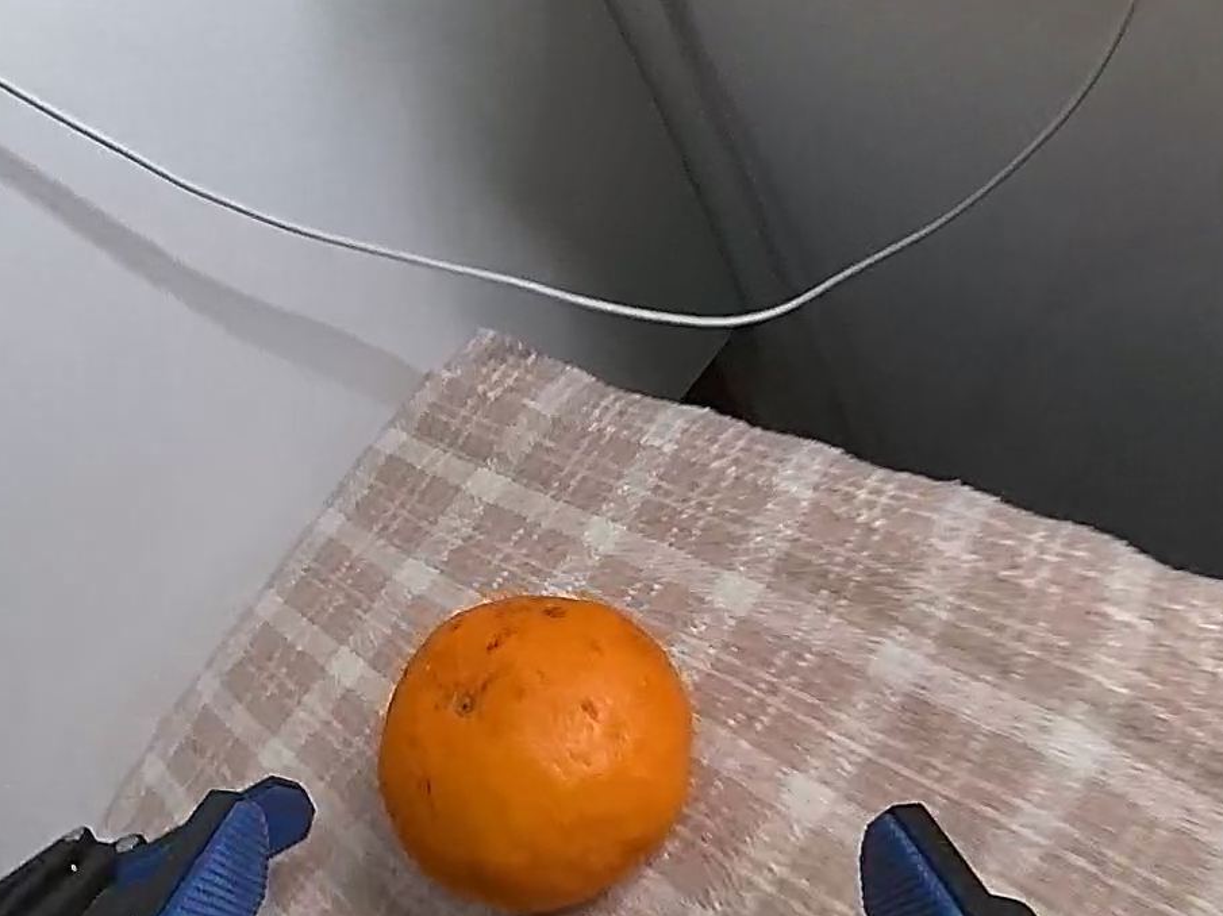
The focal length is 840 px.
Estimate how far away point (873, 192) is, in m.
0.304
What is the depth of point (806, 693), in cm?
19.2
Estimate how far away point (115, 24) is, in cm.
18.7
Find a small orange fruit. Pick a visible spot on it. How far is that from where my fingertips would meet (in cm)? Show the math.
Where the fingertips would meet: pixel (563, 813), depth ~ 12.9 cm
Small orange fruit: pixel (538, 720), depth ~ 16.3 cm
Forward = object depth - fingertip depth = 16.3 - 12.9 = 3.4 cm
Right of the fingertips ~ -0.5 cm
Down from the fingertips ~ -1.0 cm
Distance = sqrt(forward**2 + right**2 + down**2) = sqrt(3.4**2 + (-0.5)**2 + (-1.0)**2) = 3.6 cm
